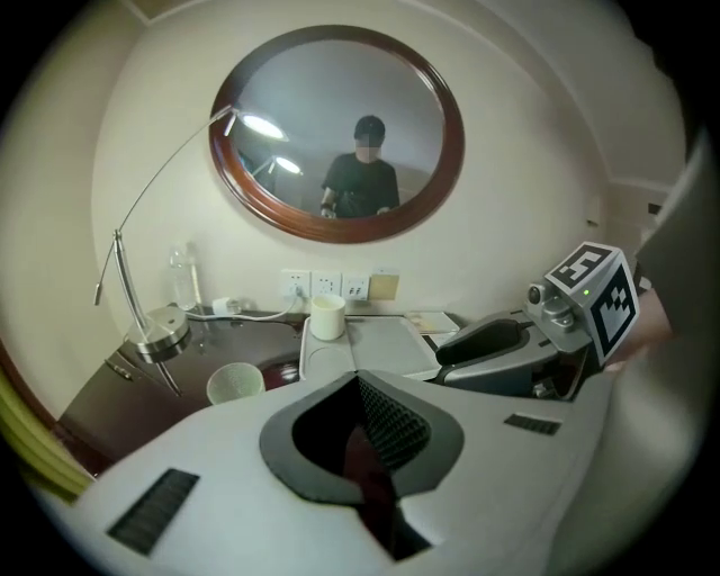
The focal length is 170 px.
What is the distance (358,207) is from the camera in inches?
18.13

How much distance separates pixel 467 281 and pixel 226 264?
897mm

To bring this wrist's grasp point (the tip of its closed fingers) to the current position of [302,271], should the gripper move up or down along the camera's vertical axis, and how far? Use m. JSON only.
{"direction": "up", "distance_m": 0.095}

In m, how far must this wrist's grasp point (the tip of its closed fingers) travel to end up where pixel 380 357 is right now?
0.304

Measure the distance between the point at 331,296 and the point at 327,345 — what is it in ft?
0.416

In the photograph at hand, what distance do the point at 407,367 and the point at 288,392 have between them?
0.352 m

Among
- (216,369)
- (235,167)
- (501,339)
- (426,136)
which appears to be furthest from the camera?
(426,136)

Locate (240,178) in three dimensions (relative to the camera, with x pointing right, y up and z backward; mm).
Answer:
(-314, 290, -359)

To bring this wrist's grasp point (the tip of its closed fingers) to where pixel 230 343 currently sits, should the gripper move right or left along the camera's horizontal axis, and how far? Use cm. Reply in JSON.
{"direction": "left", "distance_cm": 32.3}

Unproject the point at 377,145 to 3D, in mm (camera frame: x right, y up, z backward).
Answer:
(60, 405, -407)

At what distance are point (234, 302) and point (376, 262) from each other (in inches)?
18.27

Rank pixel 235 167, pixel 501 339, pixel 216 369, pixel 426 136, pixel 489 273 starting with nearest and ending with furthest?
pixel 501 339
pixel 216 369
pixel 235 167
pixel 426 136
pixel 489 273

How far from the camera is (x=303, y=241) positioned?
1.568 feet

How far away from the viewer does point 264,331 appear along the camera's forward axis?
1.398 ft

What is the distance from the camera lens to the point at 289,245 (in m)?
0.475

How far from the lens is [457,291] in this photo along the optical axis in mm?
652

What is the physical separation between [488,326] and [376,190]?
17.52 inches

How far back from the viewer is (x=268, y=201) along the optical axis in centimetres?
40.0

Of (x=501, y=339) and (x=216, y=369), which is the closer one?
(x=501, y=339)

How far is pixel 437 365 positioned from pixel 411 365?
64 mm

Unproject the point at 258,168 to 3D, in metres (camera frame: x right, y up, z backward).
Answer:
(-0.269, 0.322, -0.371)

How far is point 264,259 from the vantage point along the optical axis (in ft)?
1.548

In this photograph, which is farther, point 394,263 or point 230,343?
point 394,263

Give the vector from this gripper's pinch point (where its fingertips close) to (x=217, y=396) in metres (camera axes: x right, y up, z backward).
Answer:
(-0.191, -0.094, -0.052)

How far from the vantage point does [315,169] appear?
404 mm

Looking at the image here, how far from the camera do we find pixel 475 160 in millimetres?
467
